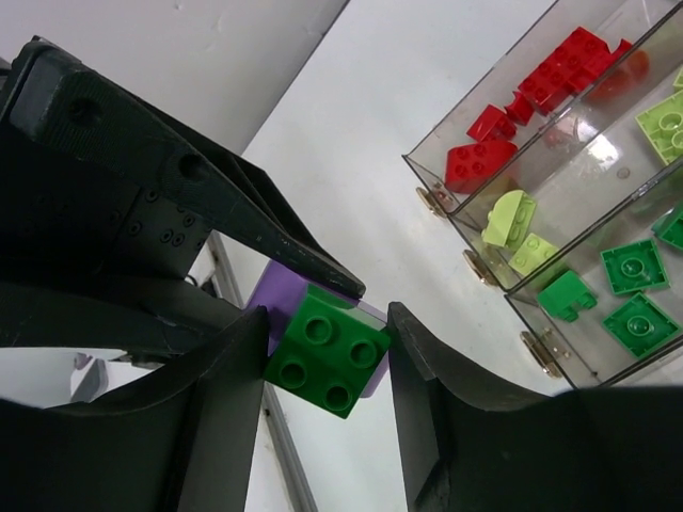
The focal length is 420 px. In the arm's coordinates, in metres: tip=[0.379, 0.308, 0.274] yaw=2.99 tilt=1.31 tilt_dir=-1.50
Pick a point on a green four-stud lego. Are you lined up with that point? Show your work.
Green four-stud lego: pixel (634, 267)
Going straight down, the gripper lands at: (541, 367)
Offset right in the picture: about 0.077 m
Offset up in the picture: about 0.057 m
Picture right, in the arm's axes = (cos(yaw), sin(yaw)) = (cos(2.99), sin(2.99)) = (-0.989, 0.151)
Picture up, in the arm's axes = (-sin(yaw), cos(yaw)) = (-0.151, -0.989)
Move = offset right * picture right + offset up * picture up = 0.077 * (-0.989, 0.151) + 0.057 * (-0.151, -0.989) = (-0.085, -0.045) m
New position = tip + move = (0.379, 0.308) + (-0.085, -0.045) = (0.294, 0.263) m
Distance to move = sqrt((-0.085)^2 + (-0.045)^2) = 0.096 m
Lined up (within 0.02 m)? 0.096 >= 0.02, so no
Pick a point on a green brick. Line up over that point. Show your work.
Green brick: pixel (331, 351)
Going straight down, the gripper lands at: (541, 367)
Offset right in the picture: about 0.009 m (measured in the arm's xy plane; from this camera angle, the point appears left of the landing spot)
Offset up in the picture: about -0.016 m (measured in the arm's xy plane; from this camera angle, the point appears above the landing spot)
Picture right, in the arm's axes = (cos(yaw), sin(yaw)) = (cos(2.99), sin(2.99)) = (-0.989, 0.151)
Picture up, in the arm's axes = (-sin(yaw), cos(yaw)) = (-0.151, -0.989)
Move = offset right * picture right + offset up * picture up = 0.009 * (-0.989, 0.151) + (-0.016) * (-0.151, -0.989) = (-0.006, 0.017) m
New position = tip + move = (0.379, 0.308) + (-0.006, 0.017) = (0.373, 0.325) m
Distance to move = sqrt((-0.006)^2 + 0.017^2) = 0.018 m
Lined up before moving (within 0.02 m)? 0.018 < 0.02, so yes
